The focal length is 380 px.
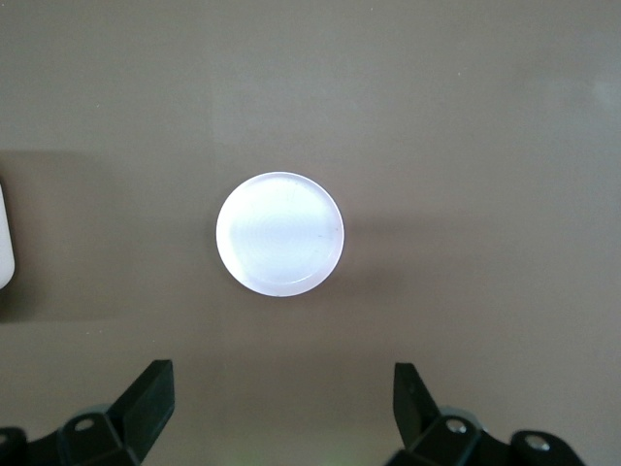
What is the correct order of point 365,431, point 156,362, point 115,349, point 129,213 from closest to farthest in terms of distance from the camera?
point 156,362 → point 129,213 → point 115,349 → point 365,431

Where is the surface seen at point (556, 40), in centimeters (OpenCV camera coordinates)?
(34.0, -27.1, 51.9)

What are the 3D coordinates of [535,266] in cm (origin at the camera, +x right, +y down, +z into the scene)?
(34.9, 5.0, 58.5)

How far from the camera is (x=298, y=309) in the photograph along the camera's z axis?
588 millimetres

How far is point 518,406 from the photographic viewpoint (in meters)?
0.632

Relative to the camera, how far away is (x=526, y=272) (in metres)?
0.586

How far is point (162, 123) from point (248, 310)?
302 mm

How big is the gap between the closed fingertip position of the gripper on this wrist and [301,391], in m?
0.494

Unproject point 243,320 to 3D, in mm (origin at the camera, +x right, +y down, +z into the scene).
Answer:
(-110, 135, 590)

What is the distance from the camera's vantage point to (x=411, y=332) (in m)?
0.601

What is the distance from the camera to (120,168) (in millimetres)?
538

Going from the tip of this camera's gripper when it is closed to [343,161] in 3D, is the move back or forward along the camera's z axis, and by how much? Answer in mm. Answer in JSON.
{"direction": "forward", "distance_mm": 381}

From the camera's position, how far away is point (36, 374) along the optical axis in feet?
1.963

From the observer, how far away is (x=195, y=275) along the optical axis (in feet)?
1.881

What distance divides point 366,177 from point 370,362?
298 mm

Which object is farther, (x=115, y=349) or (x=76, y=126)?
(x=115, y=349)

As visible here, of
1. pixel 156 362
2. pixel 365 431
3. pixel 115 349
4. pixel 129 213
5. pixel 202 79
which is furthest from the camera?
pixel 365 431

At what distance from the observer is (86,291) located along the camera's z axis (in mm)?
574

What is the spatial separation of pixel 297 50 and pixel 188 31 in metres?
0.149

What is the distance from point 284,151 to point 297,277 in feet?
0.615

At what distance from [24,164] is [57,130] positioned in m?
0.071

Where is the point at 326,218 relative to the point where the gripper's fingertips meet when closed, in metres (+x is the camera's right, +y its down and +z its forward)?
(0.031, -0.083, 0.393)

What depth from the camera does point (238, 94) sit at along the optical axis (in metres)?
0.523

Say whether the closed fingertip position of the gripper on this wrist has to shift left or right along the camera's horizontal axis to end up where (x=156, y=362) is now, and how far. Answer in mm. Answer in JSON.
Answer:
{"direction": "left", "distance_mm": 51}

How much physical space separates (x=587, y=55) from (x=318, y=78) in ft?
1.247

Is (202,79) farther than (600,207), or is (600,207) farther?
(600,207)

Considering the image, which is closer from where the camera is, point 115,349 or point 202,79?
point 202,79
